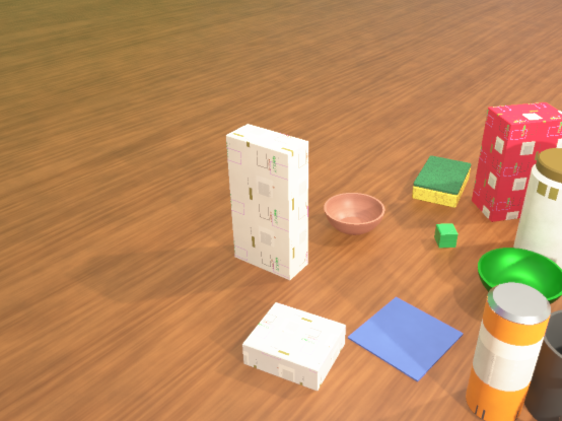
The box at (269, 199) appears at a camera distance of 68 cm.
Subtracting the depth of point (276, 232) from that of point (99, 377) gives -10 cm.
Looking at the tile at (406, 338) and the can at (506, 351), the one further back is the tile.
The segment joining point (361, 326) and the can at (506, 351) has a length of 20 cm.
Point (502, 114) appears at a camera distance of 77 cm.
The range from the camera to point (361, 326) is 64 cm.
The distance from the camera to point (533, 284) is 69 cm.
